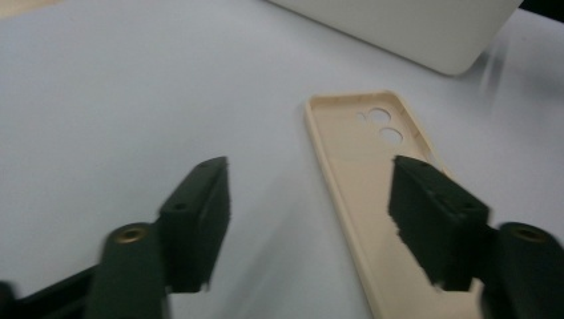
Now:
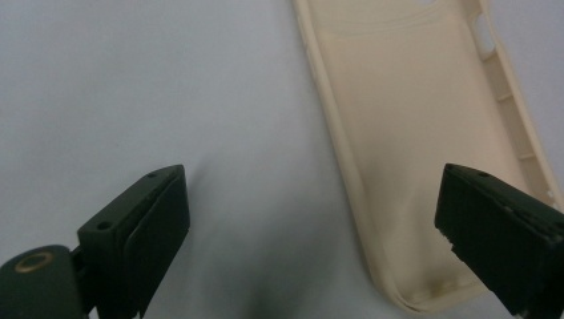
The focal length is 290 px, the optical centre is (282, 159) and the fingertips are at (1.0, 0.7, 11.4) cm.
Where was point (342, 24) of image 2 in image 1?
[343, 154]
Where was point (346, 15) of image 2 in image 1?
[345, 149]
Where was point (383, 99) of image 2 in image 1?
[373, 199]
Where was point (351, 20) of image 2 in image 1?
[349, 152]
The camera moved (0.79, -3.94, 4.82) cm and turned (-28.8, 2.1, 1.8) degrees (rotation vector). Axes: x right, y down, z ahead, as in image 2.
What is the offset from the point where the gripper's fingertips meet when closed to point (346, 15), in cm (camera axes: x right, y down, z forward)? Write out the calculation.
Same point in image 1: (345, 149)
Lens distortion: small, but the point shifts too little to triangulate reliably
Estimated depth ≈ 12.5 cm
Right of the camera = (x − centre x) × depth ÷ focal length = (346 − 282) × 12.5 ÷ 290 = 2.8 cm
Down from the camera = (y − centre y) × depth ÷ focal length = (15 − 159) × 12.5 ÷ 290 = -6.2 cm
From the fingertips = (right, down, depth) − fingertips = (2.8, -6.2, 12.5) − (1.0, 0.7, 11.4) = (1.8, -6.9, 1.1) cm
Between the fingers? no
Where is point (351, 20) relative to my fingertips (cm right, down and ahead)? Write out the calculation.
Same point in image 1: (349, 152)
Lens distortion: small, but the point shifts too little to triangulate reliably
Estimated depth ≈ 12.5 cm
Right of the camera = (x − centre x) × depth ÷ focal length = (351 − 282) × 12.5 ÷ 290 = 3.0 cm
Down from the camera = (y − centre y) × depth ÷ focal length = (20 − 159) × 12.5 ÷ 290 = -6.0 cm
From the fingertips = (right, down, depth) − fingertips = (3.0, -6.0, 12.5) − (1.0, 0.7, 11.4) = (2.0, -6.7, 1.1) cm
Between the fingers? no
